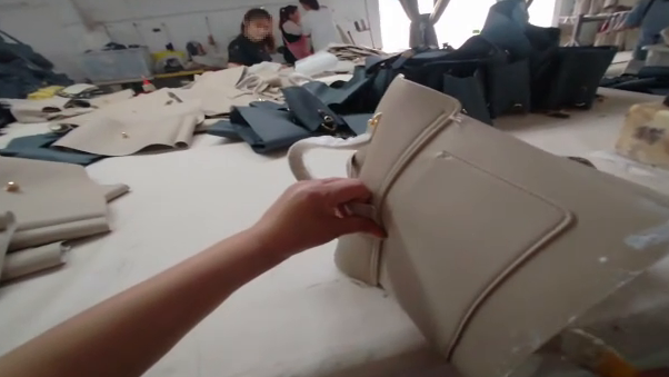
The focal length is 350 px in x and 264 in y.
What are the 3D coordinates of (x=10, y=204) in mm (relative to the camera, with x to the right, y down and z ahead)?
(-541, 34, 598)

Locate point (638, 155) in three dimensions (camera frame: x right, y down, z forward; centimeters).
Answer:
(50.4, -7.3, 58.3)

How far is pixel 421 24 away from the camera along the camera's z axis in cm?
662.4

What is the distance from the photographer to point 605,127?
2.543 feet

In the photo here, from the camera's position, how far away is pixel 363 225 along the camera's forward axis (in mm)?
310

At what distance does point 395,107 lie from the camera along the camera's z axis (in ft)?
0.980

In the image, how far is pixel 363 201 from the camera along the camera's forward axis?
0.310m

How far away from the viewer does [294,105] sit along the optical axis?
2.965ft

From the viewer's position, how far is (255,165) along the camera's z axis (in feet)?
2.641

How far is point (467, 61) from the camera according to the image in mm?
842

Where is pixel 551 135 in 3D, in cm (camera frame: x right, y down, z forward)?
(47.9, -15.6, 77.6)

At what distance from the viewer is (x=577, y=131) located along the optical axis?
2.552ft
